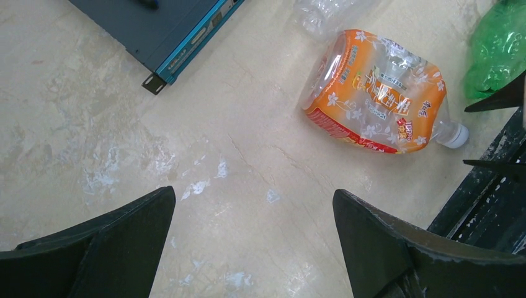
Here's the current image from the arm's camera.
To push the green bottle at (x=497, y=53) away from the gripper, which side of it should your hand go on, left or right, as seen from the camera?
Answer: left
Suppose a robot drags the white cap at (x=457, y=141) a little to the left. Relative to the image, is that toward the centre or away from the centre?
Answer: toward the centre
